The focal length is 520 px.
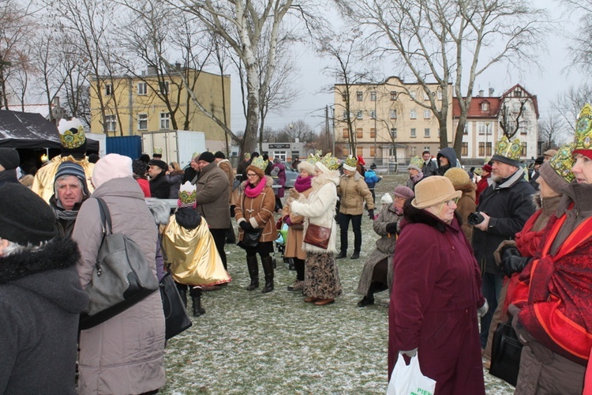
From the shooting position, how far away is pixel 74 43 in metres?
22.6

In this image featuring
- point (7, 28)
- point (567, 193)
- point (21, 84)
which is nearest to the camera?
point (567, 193)

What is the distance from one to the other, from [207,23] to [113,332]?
15380mm

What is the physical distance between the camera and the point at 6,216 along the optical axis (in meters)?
2.01

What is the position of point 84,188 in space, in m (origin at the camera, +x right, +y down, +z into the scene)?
(-1.64, -0.07, 4.04)

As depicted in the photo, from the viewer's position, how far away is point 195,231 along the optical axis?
6219mm

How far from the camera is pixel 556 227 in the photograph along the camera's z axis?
99.7 inches

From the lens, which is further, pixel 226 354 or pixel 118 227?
pixel 226 354

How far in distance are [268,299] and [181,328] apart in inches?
136

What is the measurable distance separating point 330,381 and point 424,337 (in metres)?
1.70

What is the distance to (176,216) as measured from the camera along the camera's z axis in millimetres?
6207

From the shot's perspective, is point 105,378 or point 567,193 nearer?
point 567,193

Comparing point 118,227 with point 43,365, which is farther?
point 118,227

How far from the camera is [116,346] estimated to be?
3.00 m

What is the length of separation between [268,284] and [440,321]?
4598 millimetres

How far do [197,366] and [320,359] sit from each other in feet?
3.79

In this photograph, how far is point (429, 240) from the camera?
10.1ft

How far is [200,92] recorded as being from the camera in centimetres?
4684

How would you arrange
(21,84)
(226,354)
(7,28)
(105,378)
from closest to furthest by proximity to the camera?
(105,378), (226,354), (7,28), (21,84)

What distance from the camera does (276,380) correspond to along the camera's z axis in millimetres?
4547

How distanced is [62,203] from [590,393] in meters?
3.55

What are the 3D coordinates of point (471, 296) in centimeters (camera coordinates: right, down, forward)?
(108, 61, 321)

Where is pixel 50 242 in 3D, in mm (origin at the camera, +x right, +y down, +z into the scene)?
(-971, 180, 2066)
